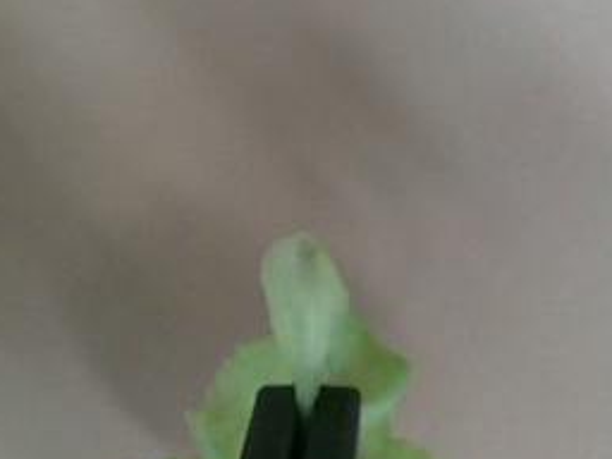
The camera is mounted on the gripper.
The estimated distance from the leaf at (302, 295) to the point at (414, 292) is 20.5 cm.
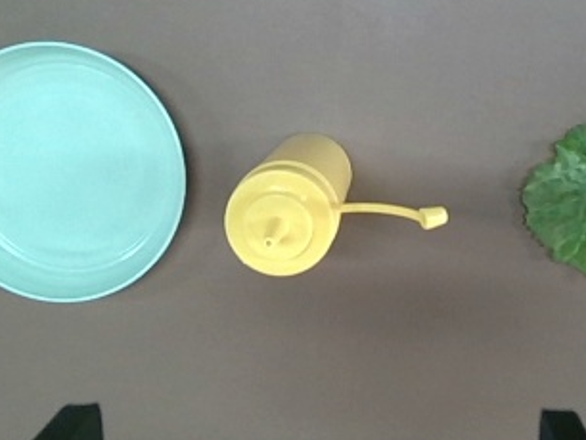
The estimated distance from the mint green plate at (52, 173) to the yellow squeeze bottle at (288, 209) is 26.4 cm.
